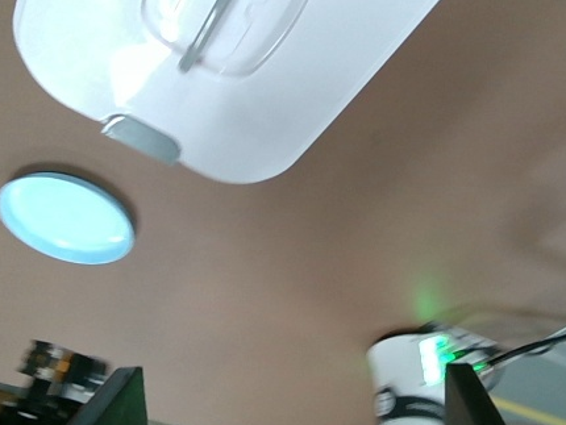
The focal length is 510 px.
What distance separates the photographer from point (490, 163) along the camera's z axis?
615 millimetres

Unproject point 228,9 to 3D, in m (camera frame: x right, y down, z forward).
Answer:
(-0.037, -0.140, 0.349)

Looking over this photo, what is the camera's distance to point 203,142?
43.9cm

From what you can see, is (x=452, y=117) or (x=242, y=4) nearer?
(x=242, y=4)

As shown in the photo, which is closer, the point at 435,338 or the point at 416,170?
the point at 416,170

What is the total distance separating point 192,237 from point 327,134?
0.945ft

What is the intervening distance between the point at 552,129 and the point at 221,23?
1.369 ft

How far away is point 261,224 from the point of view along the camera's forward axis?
74.8 cm

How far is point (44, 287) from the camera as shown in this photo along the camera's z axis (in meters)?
0.938

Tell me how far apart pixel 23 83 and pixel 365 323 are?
25.40 inches

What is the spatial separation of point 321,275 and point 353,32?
525 mm

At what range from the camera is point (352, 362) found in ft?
3.375

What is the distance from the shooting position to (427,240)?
2.407 feet

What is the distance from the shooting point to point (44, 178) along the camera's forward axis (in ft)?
2.351

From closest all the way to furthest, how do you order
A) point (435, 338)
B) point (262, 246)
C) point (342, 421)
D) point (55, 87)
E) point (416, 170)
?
point (55, 87), point (416, 170), point (262, 246), point (435, 338), point (342, 421)

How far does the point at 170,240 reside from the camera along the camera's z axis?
0.798 meters

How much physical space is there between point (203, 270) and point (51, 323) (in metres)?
0.381

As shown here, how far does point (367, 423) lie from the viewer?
4.099 feet

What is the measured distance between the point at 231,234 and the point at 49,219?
0.269 meters

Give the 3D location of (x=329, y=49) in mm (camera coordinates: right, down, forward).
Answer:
(34, -118, 363)

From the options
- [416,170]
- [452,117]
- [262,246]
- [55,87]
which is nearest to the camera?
[55,87]

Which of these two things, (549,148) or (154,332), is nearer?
(549,148)

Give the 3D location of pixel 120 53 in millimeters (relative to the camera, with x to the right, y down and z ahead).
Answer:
(-120, -118, 383)
